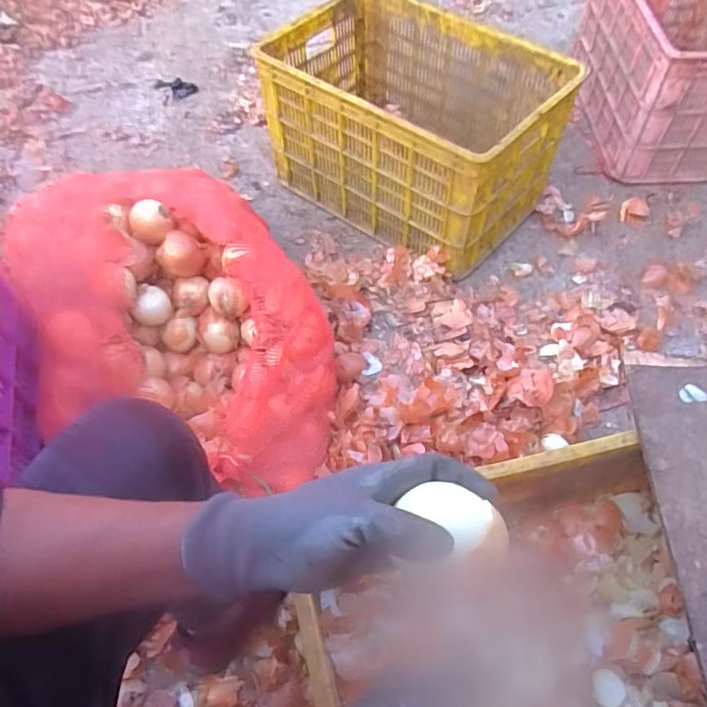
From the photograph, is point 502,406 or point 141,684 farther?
point 502,406

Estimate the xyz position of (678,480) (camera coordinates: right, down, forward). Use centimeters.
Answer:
(34.1, 13.6, 55.2)

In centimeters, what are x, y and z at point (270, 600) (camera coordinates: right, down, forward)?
(-11.7, 35.2, 73.2)

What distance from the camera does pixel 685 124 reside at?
1193 millimetres

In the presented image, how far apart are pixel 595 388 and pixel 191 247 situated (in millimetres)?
709

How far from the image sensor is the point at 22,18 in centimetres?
174.1

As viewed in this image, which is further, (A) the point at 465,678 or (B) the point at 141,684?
(B) the point at 141,684

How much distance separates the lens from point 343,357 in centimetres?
98.0

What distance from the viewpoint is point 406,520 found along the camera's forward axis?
0.28 meters

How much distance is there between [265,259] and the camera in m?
0.91

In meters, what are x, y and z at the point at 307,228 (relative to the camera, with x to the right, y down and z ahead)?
(-0.095, -0.255, 1.236)

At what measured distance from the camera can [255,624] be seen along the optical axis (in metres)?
0.72

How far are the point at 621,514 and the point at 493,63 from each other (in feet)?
2.97

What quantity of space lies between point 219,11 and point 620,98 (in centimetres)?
115.6

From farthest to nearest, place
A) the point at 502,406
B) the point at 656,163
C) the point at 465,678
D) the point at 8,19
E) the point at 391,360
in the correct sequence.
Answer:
1. the point at 8,19
2. the point at 656,163
3. the point at 391,360
4. the point at 502,406
5. the point at 465,678

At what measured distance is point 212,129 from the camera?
1437 mm

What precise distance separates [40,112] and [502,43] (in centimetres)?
109.5

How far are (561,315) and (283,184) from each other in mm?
671

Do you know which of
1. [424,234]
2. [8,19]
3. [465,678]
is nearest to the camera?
[465,678]

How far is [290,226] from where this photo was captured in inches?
48.99

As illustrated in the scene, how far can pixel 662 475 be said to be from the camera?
555mm

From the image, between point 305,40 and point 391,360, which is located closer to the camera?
point 391,360

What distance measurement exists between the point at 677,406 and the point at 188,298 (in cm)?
72.3
